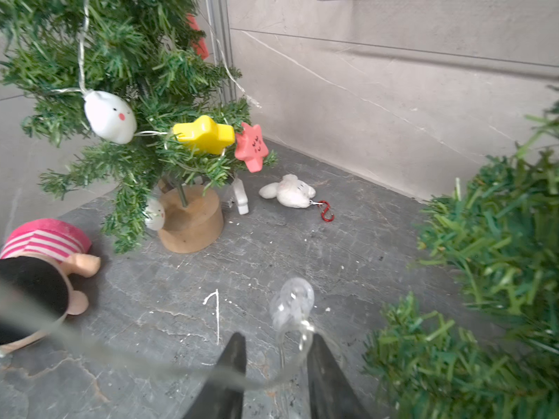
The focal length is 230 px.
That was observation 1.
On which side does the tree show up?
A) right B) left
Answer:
B) left
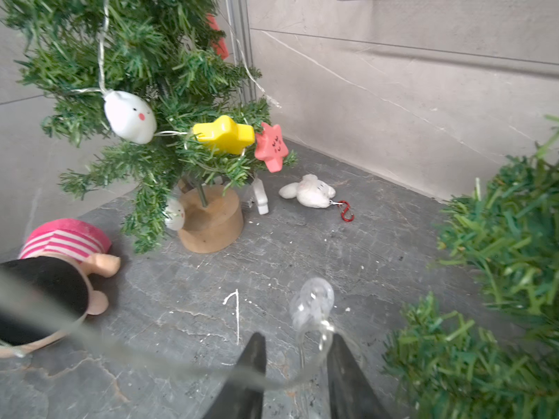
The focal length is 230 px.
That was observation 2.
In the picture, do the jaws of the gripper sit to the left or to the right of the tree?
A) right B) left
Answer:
A) right
